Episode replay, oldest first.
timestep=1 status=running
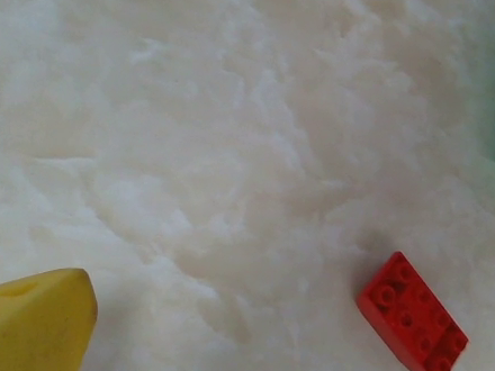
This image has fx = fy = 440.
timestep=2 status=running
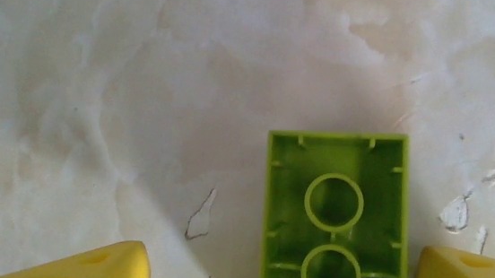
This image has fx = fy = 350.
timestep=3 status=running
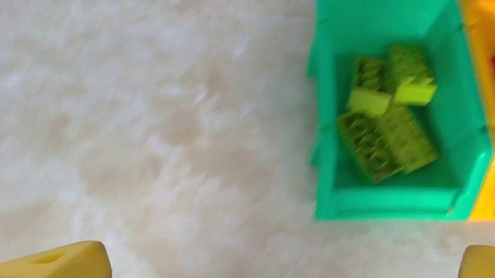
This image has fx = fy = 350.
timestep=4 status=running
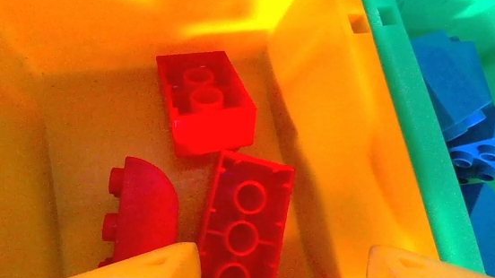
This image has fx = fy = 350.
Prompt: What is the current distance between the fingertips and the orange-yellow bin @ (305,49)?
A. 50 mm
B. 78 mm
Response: B

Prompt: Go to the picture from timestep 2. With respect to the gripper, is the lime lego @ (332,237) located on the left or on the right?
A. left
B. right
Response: B

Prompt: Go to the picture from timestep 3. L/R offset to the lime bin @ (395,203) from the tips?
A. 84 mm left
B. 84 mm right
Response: B

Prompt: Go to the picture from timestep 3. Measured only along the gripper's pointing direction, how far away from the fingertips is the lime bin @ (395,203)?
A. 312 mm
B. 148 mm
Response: B

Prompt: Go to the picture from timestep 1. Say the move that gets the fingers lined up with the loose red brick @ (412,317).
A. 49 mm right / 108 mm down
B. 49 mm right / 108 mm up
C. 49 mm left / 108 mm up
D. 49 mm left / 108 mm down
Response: A

